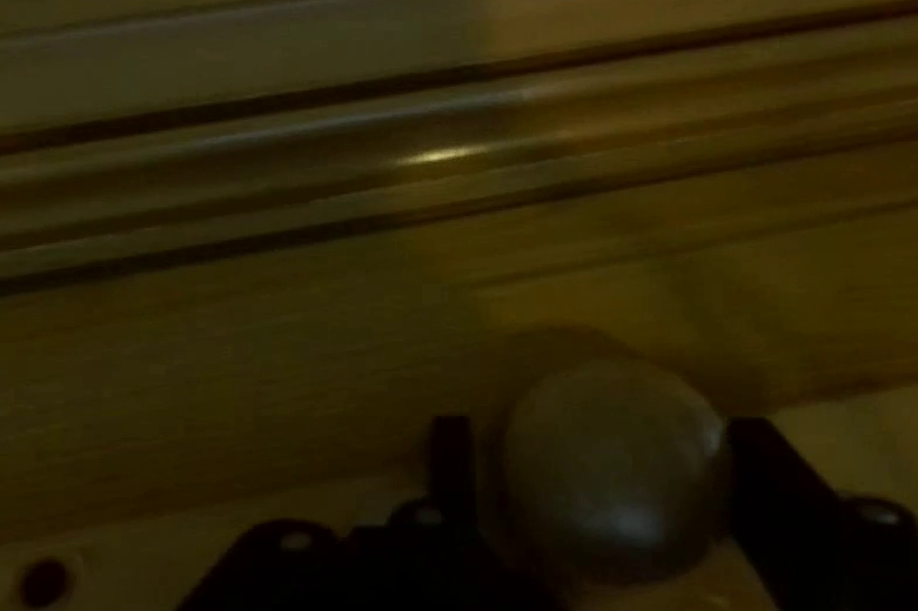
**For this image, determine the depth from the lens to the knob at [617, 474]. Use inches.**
6

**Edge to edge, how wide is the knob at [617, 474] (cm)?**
4

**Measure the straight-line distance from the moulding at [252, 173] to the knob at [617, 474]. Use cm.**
11

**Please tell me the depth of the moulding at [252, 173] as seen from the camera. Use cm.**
20

